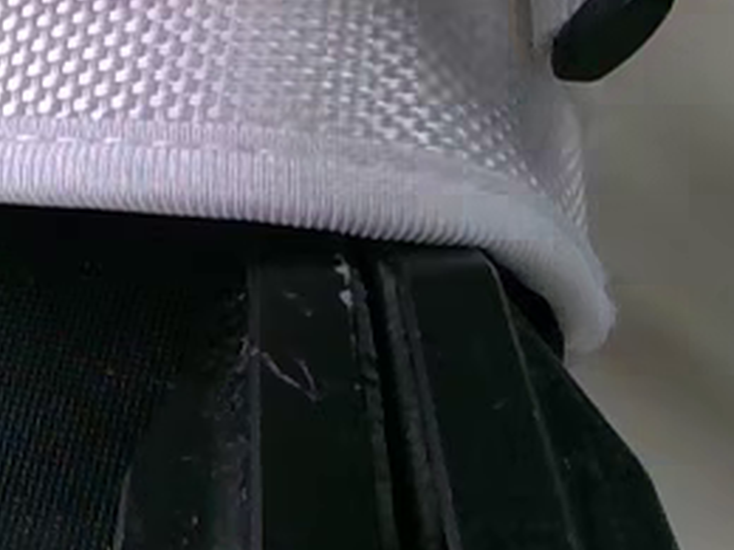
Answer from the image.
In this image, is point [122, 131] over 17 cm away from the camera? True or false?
false
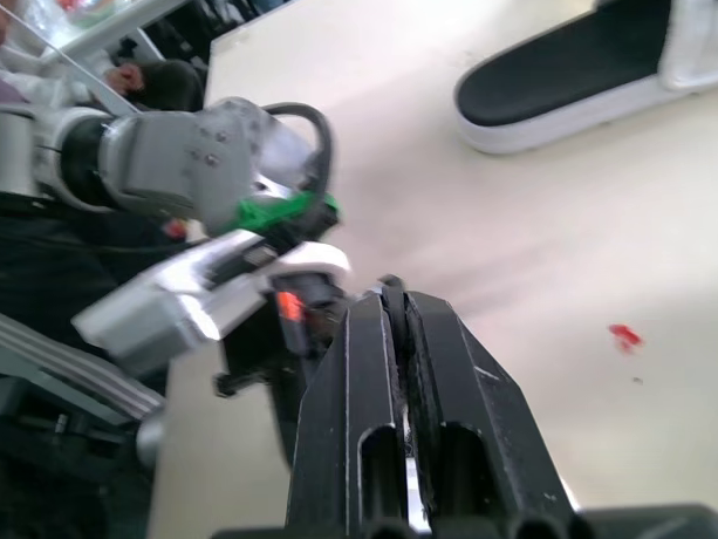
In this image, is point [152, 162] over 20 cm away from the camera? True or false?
true
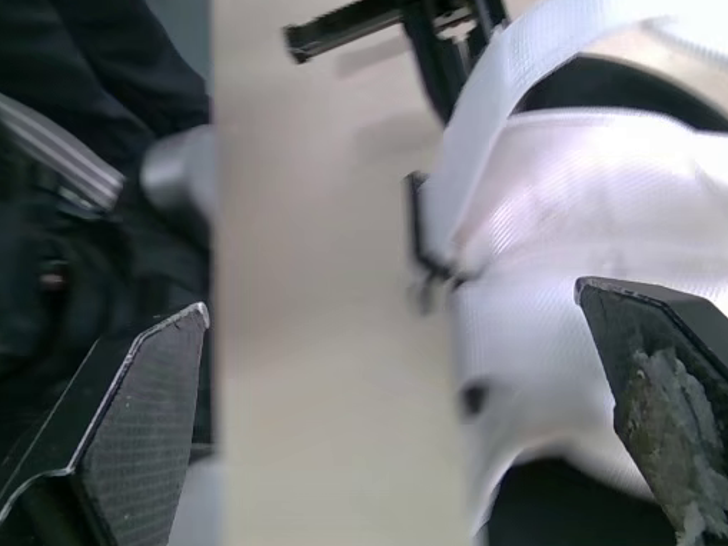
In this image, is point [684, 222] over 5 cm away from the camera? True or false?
true
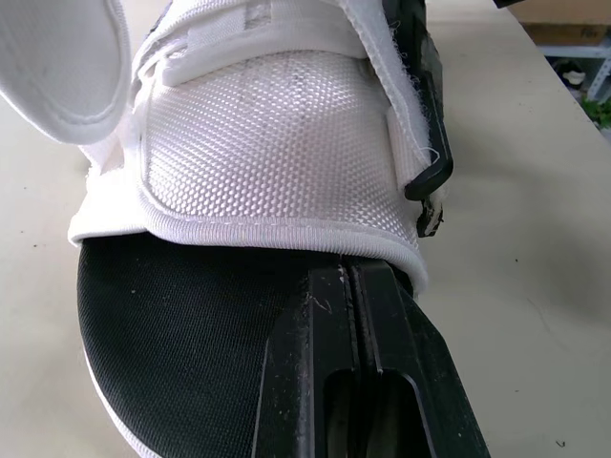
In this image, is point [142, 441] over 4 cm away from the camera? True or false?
true
